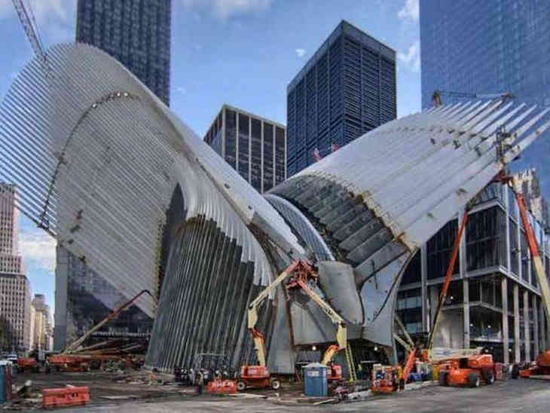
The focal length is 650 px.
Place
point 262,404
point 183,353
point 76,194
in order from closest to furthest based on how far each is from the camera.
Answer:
point 262,404
point 183,353
point 76,194

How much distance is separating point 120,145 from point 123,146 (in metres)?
0.34

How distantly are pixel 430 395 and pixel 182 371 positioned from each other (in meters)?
17.6

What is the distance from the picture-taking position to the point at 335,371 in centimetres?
3997

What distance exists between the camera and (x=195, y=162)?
48031 mm

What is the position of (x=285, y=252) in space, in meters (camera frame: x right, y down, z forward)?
(0.78, 3.27, 46.78)

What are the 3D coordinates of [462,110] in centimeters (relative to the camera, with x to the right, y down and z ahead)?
(1916, -983, 6675)

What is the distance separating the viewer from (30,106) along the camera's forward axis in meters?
61.1

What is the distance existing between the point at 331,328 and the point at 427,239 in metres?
11.8

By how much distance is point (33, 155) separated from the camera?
2496 inches

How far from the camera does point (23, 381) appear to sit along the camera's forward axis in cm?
5075

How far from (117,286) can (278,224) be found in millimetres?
33409

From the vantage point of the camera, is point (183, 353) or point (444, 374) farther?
point (183, 353)

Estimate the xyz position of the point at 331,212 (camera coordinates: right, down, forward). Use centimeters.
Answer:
(510, 51, 5847)

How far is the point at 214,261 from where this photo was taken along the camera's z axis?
55.3 meters

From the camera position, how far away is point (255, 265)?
1880 inches

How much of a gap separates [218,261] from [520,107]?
34.2 meters

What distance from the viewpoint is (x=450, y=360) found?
4628 cm

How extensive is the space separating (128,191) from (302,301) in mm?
26174

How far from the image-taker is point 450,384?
141ft

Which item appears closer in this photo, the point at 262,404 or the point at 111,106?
the point at 262,404

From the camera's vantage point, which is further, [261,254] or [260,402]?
[261,254]

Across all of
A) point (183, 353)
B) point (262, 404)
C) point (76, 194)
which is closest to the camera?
point (262, 404)
